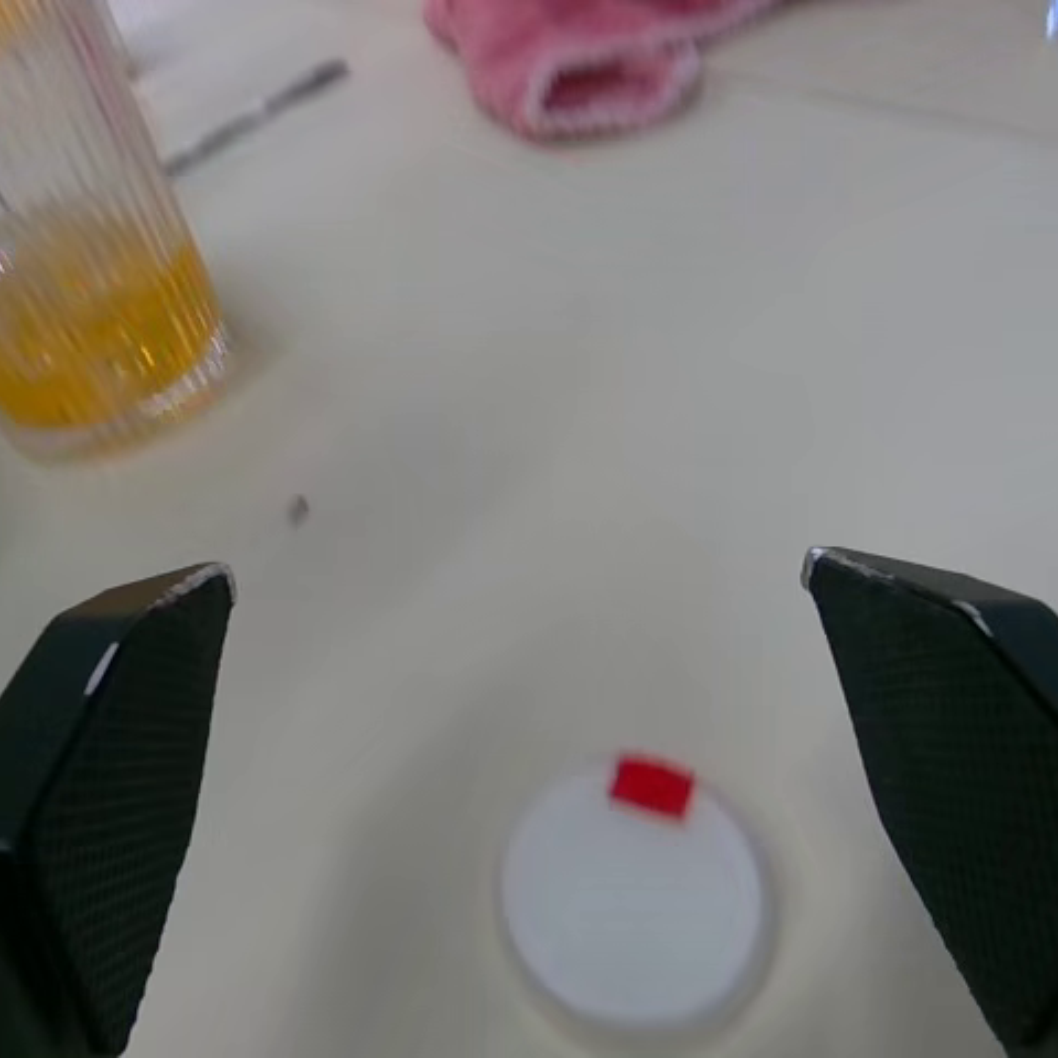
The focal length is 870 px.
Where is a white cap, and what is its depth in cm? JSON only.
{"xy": [631, 895], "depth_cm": 11.7}
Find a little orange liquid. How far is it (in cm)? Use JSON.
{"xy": [65, 333], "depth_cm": 20.0}
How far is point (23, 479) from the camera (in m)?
0.222
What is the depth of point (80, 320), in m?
0.199
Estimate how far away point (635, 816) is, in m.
0.124
